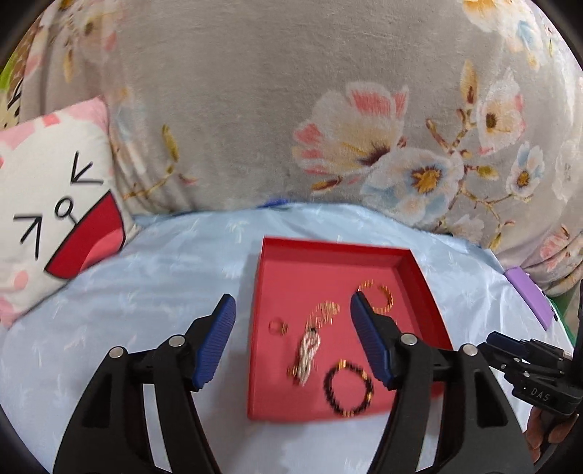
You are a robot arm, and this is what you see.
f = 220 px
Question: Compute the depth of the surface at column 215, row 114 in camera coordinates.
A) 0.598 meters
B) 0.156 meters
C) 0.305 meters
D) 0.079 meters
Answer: C

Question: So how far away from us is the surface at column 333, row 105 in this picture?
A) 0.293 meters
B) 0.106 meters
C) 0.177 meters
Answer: A

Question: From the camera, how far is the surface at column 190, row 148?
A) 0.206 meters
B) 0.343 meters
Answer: B

